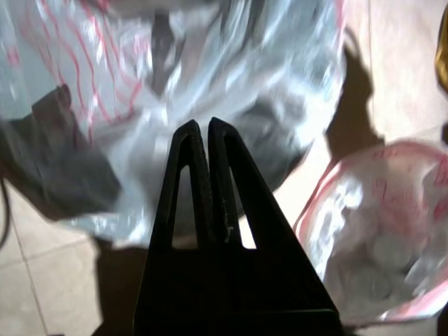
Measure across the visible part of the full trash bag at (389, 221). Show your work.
True size ≈ 26.2 cm
Endpoints: (371, 146), (413, 320)
Size in the image = √((413 − 371)² + (320 − 146)²) = 179 px
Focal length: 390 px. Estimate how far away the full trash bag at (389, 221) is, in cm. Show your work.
Distance from the camera = focal length × true size / size in the image = 390 × 26.2 / 179 = 57.1 cm
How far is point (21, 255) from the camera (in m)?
0.498
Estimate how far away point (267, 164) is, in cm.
26.4
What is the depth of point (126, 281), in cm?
55.4
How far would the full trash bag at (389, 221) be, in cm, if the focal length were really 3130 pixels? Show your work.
Distance from the camera = focal length × true size / size in the image = 3130 × 26.2 / 179 = 458.1 cm
